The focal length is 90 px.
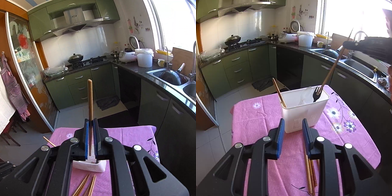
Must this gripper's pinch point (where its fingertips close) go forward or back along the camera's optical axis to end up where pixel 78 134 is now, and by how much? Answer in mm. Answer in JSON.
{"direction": "back", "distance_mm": 41}

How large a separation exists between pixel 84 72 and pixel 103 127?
0.981 meters

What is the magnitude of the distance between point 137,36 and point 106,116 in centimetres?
153.1

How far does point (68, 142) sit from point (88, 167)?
0.261m

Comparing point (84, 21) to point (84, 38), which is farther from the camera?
point (84, 38)

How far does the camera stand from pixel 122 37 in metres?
1.618

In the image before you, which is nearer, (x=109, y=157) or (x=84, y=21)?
(x=109, y=157)

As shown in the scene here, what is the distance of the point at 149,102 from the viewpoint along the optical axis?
0.824 m

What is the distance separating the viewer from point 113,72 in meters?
1.672

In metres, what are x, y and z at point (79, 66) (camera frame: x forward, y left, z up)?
(1.651, 0.335, 0.585)

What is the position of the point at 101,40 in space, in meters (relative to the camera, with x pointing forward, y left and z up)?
(1.855, -0.109, 1.313)

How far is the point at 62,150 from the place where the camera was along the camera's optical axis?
0.058 meters

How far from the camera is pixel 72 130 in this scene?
0.526 metres

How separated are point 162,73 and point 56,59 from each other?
6.595 feet

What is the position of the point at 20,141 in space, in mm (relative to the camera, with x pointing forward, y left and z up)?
(1258, 1586, -919)

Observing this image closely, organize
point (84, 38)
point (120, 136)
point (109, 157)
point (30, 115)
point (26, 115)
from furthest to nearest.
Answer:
point (84, 38) > point (30, 115) > point (26, 115) > point (120, 136) > point (109, 157)

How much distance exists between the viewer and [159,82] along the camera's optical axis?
2.091 ft

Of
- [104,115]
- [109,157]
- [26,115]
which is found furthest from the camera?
[104,115]

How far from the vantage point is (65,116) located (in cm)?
176.9

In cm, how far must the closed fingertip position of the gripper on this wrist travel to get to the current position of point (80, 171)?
33.4

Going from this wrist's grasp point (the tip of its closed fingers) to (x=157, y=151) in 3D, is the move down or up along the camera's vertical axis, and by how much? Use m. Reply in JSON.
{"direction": "down", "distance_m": 0.199}

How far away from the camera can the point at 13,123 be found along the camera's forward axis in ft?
4.025

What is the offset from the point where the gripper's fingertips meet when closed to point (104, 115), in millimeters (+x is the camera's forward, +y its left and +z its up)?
(1480, -128, -273)

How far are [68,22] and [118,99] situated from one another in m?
1.855

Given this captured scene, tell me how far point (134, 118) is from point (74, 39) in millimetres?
1965

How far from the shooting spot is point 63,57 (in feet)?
6.053

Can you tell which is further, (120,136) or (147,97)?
(147,97)
